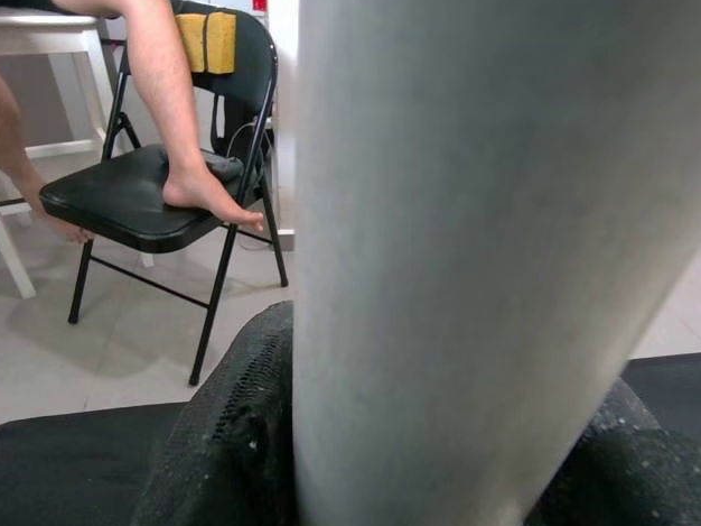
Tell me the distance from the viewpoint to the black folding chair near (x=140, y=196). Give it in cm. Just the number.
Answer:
93.6
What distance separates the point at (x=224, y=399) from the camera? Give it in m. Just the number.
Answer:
0.061
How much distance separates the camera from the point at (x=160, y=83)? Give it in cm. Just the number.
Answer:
83.7
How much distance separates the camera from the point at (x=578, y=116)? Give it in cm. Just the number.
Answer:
3.9
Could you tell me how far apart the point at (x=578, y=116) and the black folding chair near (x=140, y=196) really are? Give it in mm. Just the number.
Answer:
1012
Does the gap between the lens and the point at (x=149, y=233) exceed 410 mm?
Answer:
Yes
